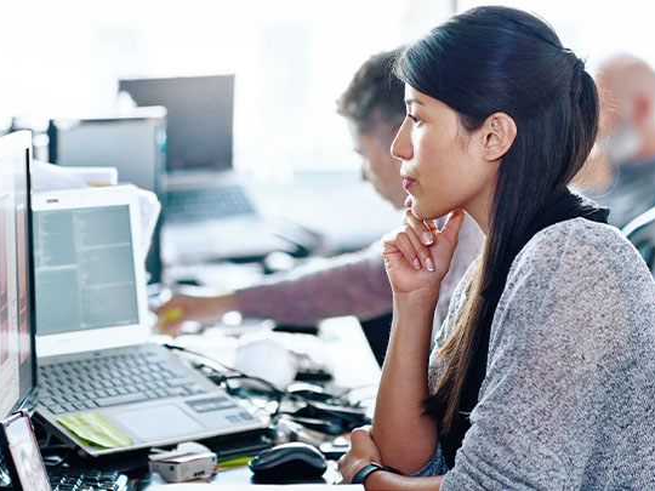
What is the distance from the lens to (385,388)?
4.77ft

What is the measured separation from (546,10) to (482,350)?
2.98 meters

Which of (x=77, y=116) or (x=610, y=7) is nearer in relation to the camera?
(x=77, y=116)

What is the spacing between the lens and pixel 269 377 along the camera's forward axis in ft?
6.01

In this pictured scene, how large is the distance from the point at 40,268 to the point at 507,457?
887 millimetres

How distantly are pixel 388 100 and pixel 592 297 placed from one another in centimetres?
103

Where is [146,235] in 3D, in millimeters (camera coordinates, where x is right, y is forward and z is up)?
(-344, 1911, 18)

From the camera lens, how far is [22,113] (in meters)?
3.94

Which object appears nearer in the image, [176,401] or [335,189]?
[176,401]

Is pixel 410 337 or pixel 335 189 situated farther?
pixel 335 189

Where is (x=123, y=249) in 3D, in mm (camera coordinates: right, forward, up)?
(-350, 1730, -6)

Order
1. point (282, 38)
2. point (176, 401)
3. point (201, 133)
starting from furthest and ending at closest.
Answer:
point (282, 38) > point (201, 133) > point (176, 401)

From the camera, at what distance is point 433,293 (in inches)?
58.1

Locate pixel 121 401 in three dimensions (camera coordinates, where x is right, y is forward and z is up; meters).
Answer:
(-0.32, 1.56, -0.24)

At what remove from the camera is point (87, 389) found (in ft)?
5.19

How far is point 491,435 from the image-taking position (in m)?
1.10

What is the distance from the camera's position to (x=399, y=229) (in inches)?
61.2

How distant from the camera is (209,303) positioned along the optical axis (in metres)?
2.24

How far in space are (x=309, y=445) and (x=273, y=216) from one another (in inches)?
98.8

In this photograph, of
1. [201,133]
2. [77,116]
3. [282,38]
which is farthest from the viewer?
[282,38]

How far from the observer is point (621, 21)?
4.21 meters

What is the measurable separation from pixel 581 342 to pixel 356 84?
111cm

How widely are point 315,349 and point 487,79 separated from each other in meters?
0.89
